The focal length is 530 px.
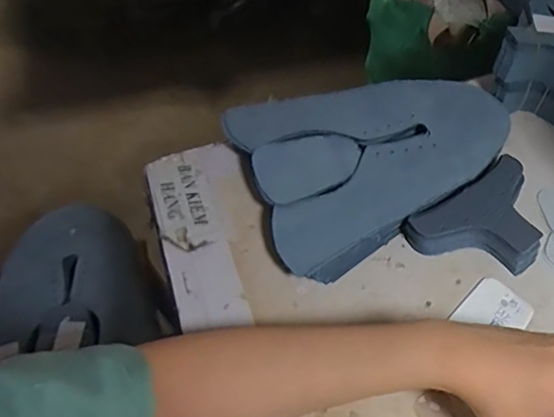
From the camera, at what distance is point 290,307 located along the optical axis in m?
0.465

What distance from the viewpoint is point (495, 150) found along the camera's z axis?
528mm

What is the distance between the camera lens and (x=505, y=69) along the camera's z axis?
545 mm

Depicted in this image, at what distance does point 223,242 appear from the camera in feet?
1.668

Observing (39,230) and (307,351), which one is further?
(39,230)

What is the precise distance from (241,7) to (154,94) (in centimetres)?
58.1

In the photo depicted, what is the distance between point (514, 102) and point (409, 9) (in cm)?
63.8

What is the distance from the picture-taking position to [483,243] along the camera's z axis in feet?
1.527

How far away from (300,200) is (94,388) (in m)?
0.229

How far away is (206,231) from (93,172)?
148.6cm

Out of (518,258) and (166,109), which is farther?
(166,109)

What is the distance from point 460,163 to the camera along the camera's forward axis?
0.515 metres

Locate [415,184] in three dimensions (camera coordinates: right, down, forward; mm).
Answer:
(136, -23, 498)

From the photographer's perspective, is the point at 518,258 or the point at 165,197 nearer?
the point at 518,258

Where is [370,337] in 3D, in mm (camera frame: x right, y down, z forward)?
(65, 86, 359)

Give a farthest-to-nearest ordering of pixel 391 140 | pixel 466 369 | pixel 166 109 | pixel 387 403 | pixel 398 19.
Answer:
pixel 166 109 > pixel 398 19 > pixel 391 140 > pixel 387 403 > pixel 466 369

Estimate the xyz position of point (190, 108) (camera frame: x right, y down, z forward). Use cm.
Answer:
(-29.5, -35.8, 191.9)

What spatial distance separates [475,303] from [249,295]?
198mm

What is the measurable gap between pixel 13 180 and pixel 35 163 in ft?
0.267

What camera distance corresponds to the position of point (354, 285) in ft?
1.552

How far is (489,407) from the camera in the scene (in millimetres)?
325

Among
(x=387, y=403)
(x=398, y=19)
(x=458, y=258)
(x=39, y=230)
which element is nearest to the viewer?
(x=387, y=403)

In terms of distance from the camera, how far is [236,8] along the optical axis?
227.2 centimetres
